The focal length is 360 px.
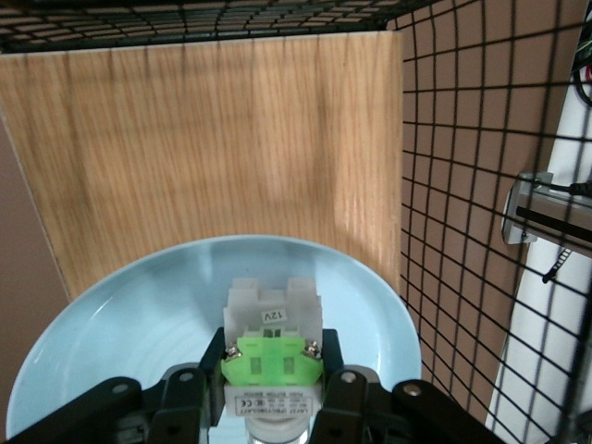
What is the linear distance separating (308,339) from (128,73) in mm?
118

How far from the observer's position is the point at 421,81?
1.053 ft

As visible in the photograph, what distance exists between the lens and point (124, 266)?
136 millimetres

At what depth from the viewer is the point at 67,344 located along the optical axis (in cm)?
14.3

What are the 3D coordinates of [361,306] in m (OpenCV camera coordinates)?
(0.030, 0.039, 0.174)

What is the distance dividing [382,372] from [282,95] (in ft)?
0.48

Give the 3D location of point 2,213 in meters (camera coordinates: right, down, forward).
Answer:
(-0.225, -0.010, 0.270)

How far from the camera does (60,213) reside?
138 mm

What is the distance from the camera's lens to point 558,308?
18.48 inches

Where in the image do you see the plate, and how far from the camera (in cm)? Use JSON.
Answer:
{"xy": [111, 325], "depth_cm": 15.0}

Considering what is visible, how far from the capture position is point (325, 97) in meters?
0.15

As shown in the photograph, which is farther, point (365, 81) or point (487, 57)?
point (487, 57)

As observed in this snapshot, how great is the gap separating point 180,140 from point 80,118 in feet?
0.12

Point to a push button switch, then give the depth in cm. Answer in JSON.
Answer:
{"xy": [270, 351], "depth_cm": 12.9}

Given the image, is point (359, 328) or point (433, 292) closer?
point (359, 328)

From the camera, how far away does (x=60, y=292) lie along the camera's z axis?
299 millimetres

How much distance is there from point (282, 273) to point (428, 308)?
0.30 metres

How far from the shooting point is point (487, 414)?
501 millimetres

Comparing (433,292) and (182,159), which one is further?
(433,292)
